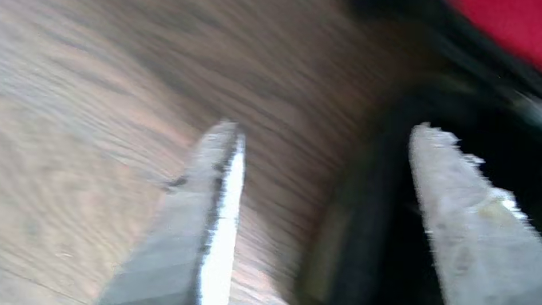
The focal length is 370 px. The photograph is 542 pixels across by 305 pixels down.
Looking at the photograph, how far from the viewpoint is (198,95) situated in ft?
0.770

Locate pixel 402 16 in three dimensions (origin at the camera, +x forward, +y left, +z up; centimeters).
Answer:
(21.8, -7.9, 8.2)

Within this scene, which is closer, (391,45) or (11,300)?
(391,45)

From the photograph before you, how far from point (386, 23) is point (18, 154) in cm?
24.5

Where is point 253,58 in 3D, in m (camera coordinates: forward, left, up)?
(0.227, 0.010, 0.057)

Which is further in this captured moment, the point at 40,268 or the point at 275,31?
the point at 40,268

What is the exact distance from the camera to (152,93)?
0.233m

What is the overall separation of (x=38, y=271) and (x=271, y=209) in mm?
182

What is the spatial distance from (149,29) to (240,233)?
0.155m

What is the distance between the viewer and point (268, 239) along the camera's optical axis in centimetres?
28.7

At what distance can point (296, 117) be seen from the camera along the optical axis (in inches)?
9.65

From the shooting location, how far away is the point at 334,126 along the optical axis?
0.820 feet

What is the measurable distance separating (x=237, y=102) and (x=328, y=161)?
0.076 meters

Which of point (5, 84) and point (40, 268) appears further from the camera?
point (40, 268)

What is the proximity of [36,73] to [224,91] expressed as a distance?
10.7 cm

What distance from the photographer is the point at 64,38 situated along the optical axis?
8.50 inches

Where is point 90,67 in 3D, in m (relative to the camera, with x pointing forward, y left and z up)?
(0.224, 0.106, 0.050)

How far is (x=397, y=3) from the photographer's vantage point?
21.2 cm

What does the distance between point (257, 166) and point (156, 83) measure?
85 millimetres

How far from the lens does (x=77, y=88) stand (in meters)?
0.229

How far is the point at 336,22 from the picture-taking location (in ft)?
0.719
